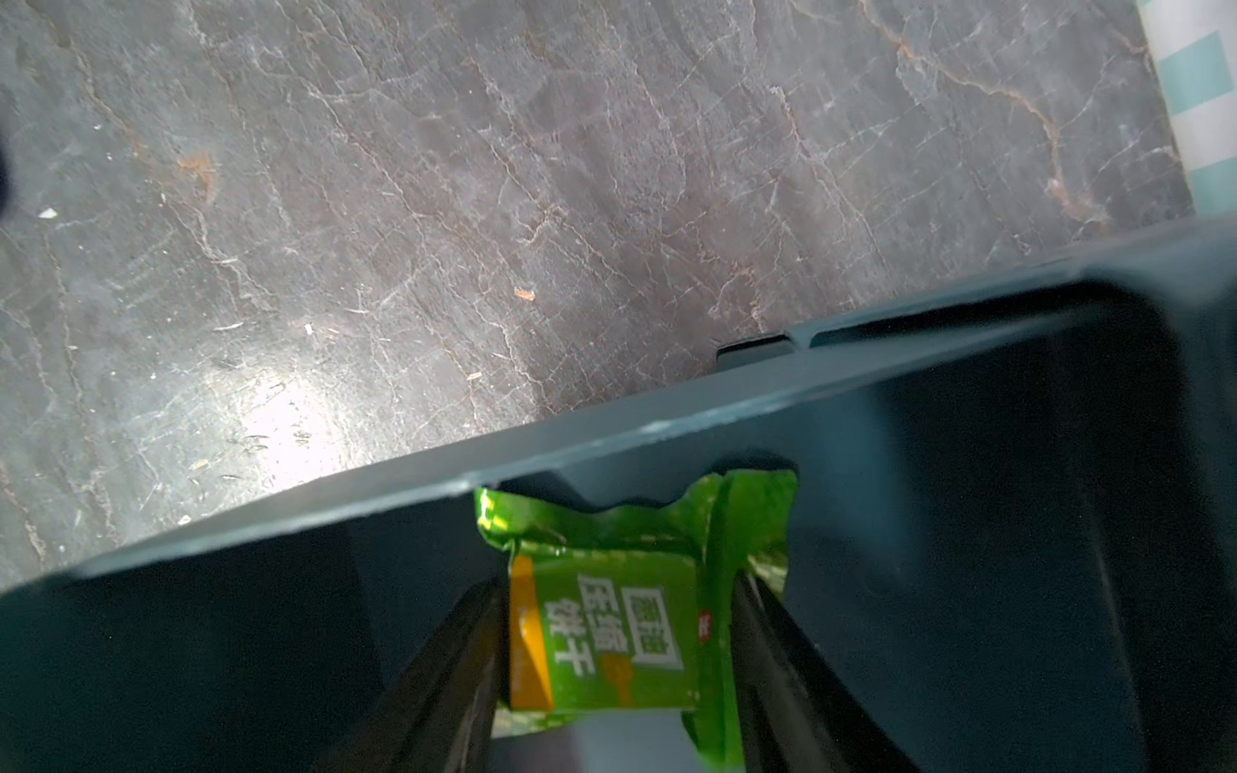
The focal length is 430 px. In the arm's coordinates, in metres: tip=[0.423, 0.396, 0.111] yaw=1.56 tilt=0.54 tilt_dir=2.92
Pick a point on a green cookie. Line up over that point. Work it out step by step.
Green cookie: pixel (601, 641)
Spot straight below the gripper: (611, 621)
Offset right in the image ~ -0.003 m
Offset up in the image ~ -0.002 m
Image right, in the arm's axes = (cos(yaw), sin(yaw)) = (cos(1.56), sin(1.56)) = (0.011, 1.000)
Image up, in the arm's axes = (-sin(yaw), cos(yaw)) = (-1.000, 0.011)
Move = offset right * image right + offset up * image up = -0.003 * (0.011, 1.000) + (-0.002) * (-1.000, 0.011) = (0.002, -0.003) m
Target = tip + move = (0.423, 0.396) + (0.002, -0.003) = (0.425, 0.393) m
Distance to move = sqrt(0.002**2 + (-0.003)**2) = 0.004 m
Already lined up (within 0.02 m)? 0.004 < 0.02, so yes
